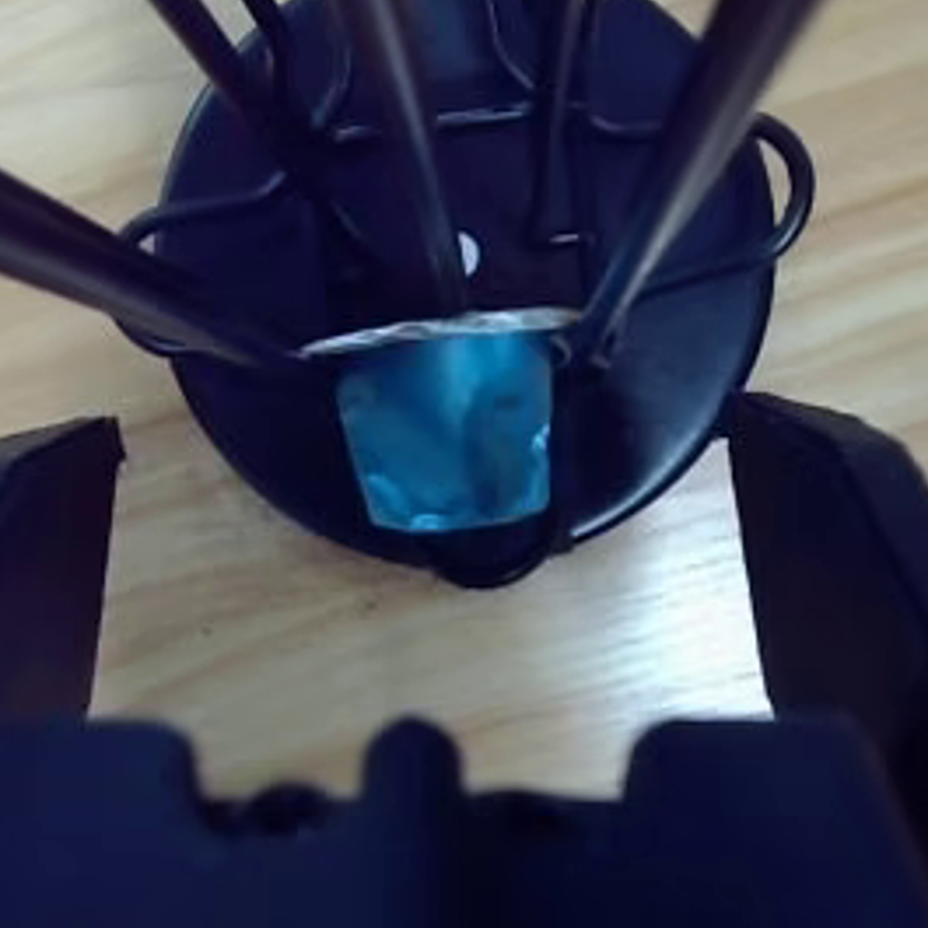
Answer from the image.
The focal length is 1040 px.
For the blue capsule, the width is 2.6 cm.
